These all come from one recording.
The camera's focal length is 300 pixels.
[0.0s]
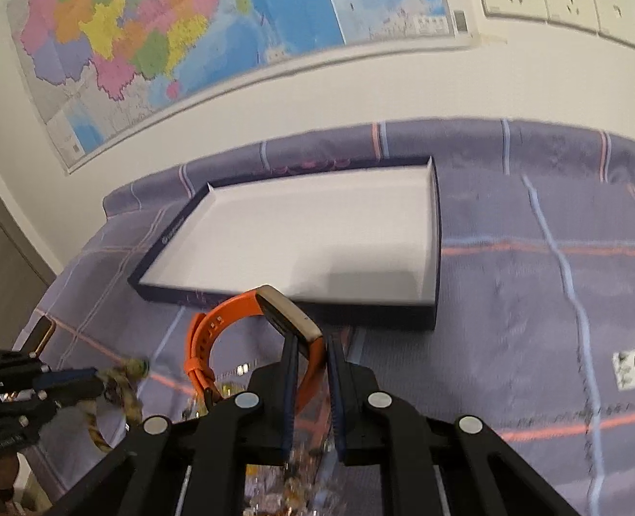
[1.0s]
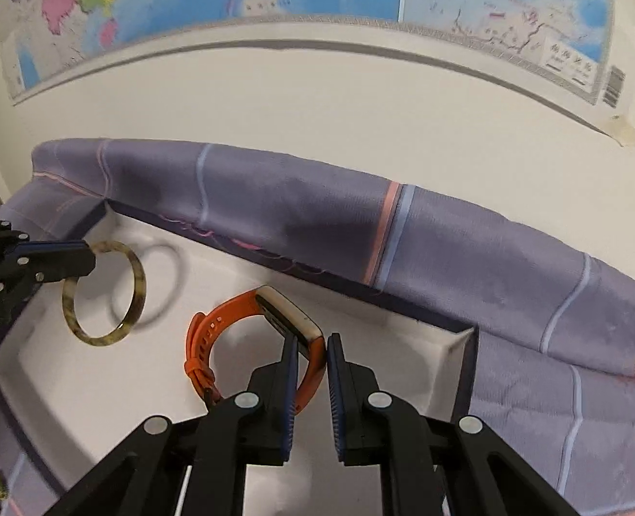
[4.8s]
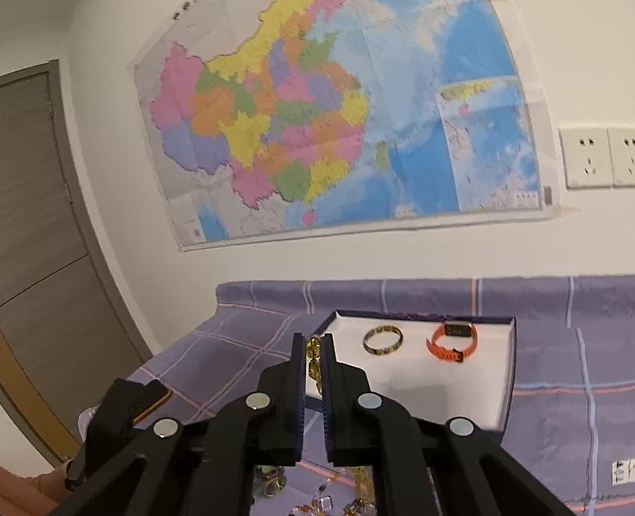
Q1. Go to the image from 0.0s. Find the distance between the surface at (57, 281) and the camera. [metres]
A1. Around 0.410m.

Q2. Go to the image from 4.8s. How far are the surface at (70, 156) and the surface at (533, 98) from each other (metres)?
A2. Around 1.792m.

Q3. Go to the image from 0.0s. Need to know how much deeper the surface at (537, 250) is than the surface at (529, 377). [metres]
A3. Around 0.061m.

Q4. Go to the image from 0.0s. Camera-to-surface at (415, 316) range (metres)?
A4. Around 0.172m.

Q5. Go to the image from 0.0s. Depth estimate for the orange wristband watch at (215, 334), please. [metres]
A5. Around 0.144m.

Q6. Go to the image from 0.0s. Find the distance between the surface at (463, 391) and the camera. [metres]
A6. Around 0.144m.

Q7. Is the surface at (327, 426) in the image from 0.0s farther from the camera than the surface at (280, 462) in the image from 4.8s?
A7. Yes.

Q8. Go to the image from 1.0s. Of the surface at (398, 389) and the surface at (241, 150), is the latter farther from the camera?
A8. Yes.

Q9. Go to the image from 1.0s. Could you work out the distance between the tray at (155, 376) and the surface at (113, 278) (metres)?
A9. Around 0.094m.

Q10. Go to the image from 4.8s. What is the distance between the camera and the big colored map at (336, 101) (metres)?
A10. Around 0.439m.

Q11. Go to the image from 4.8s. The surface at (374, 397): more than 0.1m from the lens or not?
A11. No.

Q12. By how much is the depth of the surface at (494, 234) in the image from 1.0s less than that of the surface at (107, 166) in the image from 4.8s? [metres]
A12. 0.805m.

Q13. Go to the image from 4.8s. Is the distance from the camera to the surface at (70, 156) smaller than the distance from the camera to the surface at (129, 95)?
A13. No.

